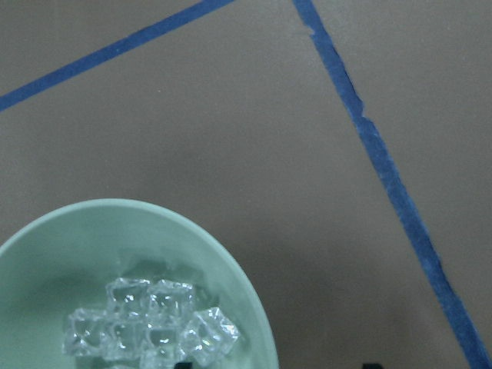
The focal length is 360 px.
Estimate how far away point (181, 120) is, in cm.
20.6
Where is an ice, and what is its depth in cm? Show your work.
Pixel: (209, 336)
Edges: (189, 354), (226, 317)
Apparent size = sqrt((226 - 189)^2 + (354 - 317)^2) = 52 px
Actual size ≈ 2.5 cm
Depth = focal length * actual size / apparent size = 360 * 2.5 / 52 = 17.3 cm
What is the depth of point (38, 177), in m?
0.214
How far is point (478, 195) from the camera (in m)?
0.174
